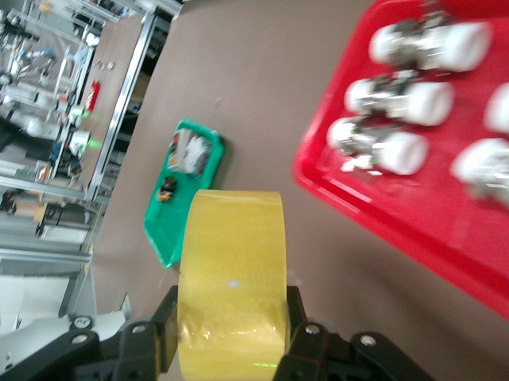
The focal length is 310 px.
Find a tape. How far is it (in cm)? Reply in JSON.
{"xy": [232, 317], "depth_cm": 13.8}
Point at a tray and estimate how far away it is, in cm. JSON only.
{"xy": [423, 212], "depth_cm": 31.5}
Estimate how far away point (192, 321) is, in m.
0.137
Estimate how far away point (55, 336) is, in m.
0.771
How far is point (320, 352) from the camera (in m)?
0.102
